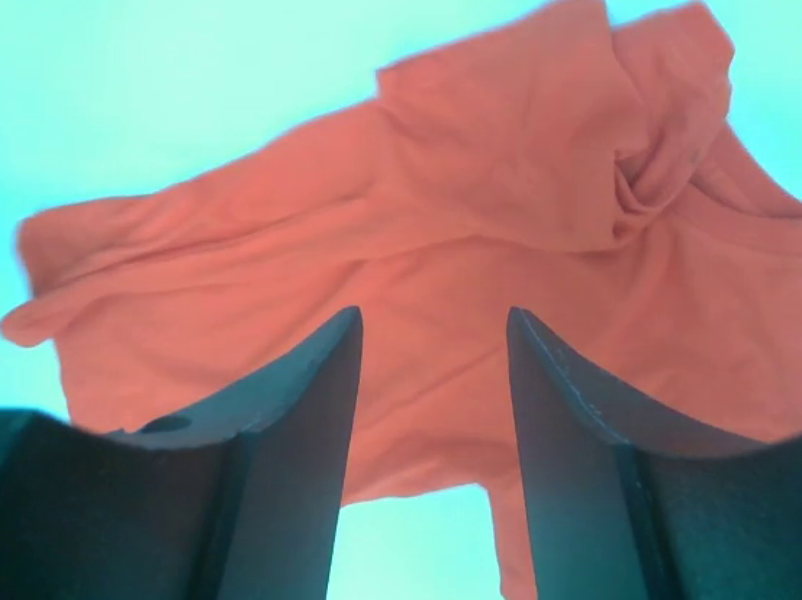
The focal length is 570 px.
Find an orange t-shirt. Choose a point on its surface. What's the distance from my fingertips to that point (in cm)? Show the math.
Where the fingertips would meet: at (426, 318), depth ≈ 14.9 cm
Orange t-shirt: at (547, 164), depth ≈ 35.3 cm
Forward = object depth - fingertip depth = 35.3 - 14.9 = 20.4 cm
Right of the fingertips ≈ 7.4 cm
Down from the fingertips ≈ -7.2 cm
Distance = √(forward² + right² + down²) = √(20.4² + 7.4² + (-7.2)²) = 22.9 cm
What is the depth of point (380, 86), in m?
0.384
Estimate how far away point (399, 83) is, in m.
0.381
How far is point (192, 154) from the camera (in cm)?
47.6
